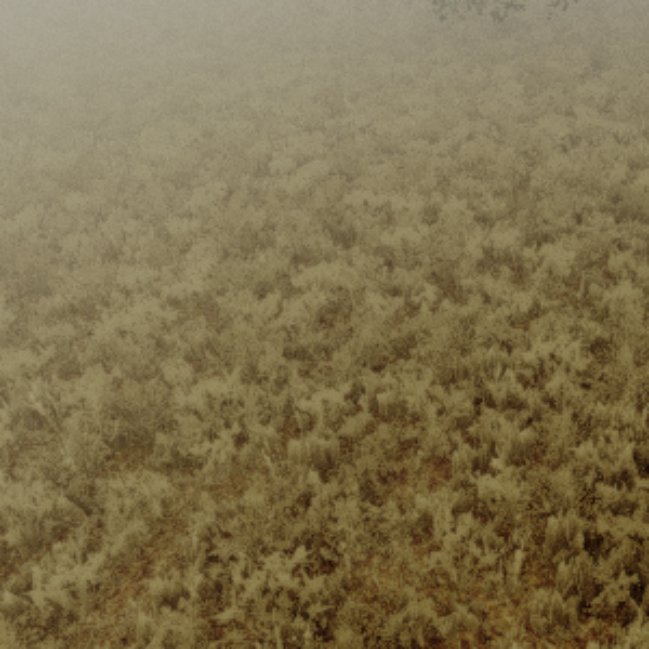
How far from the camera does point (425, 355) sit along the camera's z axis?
22.8 ft

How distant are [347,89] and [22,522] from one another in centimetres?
1116

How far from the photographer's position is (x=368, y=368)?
7.06 m

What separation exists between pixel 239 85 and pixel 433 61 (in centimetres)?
490

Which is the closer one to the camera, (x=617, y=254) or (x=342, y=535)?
(x=342, y=535)

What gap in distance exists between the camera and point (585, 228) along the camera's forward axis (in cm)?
876

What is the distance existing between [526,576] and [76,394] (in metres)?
4.39

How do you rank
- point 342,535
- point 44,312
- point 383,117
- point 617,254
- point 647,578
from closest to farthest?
point 647,578 < point 342,535 < point 617,254 < point 44,312 < point 383,117

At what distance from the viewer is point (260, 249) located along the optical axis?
397 inches

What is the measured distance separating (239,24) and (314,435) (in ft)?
61.0

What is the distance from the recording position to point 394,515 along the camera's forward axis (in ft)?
19.2

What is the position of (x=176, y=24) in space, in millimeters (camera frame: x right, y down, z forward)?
(-4701, -9593, 22084)

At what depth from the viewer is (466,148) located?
11.4 m

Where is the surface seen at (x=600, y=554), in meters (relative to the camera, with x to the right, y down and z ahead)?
(1.96, 1.60, 4.98)

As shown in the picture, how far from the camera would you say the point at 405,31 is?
19219 millimetres

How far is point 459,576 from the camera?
5.49 m

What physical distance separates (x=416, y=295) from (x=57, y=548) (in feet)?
13.9

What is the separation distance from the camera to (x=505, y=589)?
17.5ft

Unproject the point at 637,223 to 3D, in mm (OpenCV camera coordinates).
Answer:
(4127, -1281, 8531)

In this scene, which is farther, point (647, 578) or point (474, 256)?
point (474, 256)

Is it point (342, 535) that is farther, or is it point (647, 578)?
point (342, 535)

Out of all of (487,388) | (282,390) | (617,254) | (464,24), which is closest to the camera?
(487,388)

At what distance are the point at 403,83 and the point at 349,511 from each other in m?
11.7
